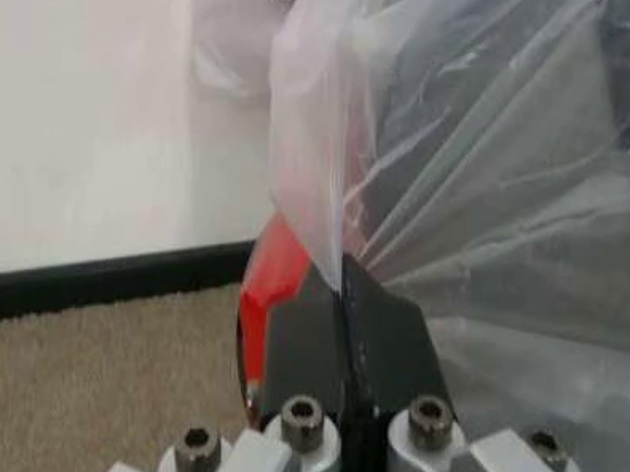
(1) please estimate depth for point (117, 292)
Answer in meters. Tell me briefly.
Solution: The camera is separated from point (117, 292) by 0.561 m.
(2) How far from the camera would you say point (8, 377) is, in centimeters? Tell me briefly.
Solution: The estimated depth of point (8, 377) from the camera is 50.1 cm.
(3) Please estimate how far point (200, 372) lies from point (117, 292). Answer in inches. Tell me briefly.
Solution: The segment joining point (200, 372) and point (117, 292) has a length of 4.5 in.
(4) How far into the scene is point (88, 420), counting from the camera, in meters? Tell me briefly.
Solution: Along the camera's viewing axis, point (88, 420) is 0.498 m out.
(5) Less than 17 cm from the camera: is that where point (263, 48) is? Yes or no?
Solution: no
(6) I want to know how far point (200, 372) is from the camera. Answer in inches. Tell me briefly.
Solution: From where the picture was taken, point (200, 372) is about 21.7 in away.
